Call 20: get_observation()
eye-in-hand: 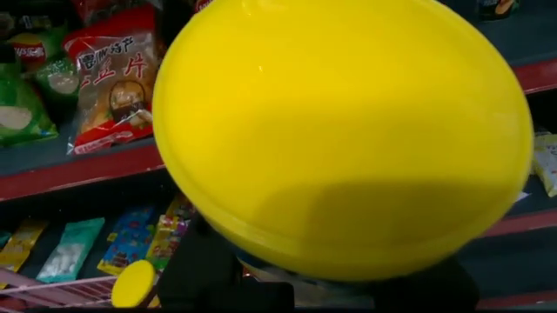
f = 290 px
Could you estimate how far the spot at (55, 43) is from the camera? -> 58.0 cm.
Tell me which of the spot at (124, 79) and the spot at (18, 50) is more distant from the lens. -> The spot at (18, 50).
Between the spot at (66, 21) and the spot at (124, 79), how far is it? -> 27.1 cm.
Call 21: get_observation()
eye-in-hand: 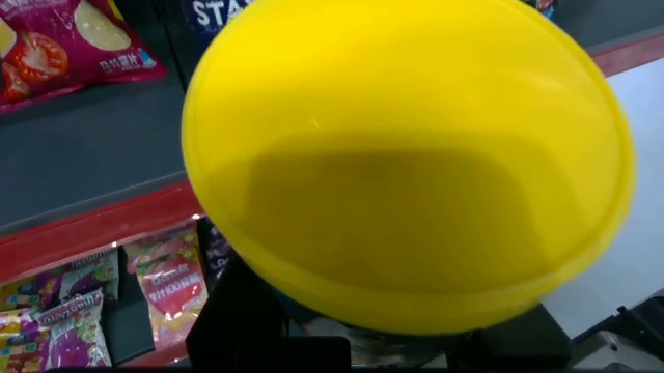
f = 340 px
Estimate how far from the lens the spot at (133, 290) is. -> 64.8 cm.
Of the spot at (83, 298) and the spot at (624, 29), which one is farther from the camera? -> The spot at (83, 298).
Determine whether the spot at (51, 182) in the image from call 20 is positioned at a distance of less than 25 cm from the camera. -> Nope.
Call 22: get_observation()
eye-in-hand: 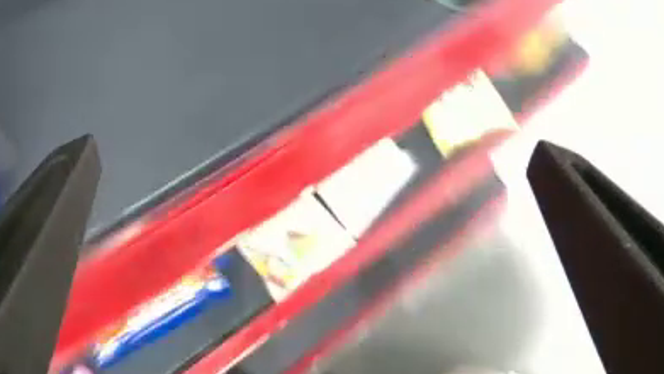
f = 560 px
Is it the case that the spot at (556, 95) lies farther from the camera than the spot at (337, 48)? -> Yep.
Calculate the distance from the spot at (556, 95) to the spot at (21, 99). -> 79.1 cm.
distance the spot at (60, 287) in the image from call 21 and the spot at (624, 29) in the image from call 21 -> 101.2 cm.
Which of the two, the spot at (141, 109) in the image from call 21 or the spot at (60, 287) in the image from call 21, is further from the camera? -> The spot at (60, 287) in the image from call 21.
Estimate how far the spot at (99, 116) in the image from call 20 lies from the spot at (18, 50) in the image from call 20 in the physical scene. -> 29.2 cm.
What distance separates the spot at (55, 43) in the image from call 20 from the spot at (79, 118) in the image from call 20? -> 21.5 cm.
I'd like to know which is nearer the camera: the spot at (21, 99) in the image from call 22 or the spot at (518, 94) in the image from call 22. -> The spot at (21, 99) in the image from call 22.
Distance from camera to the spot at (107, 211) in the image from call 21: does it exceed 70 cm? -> Nope.
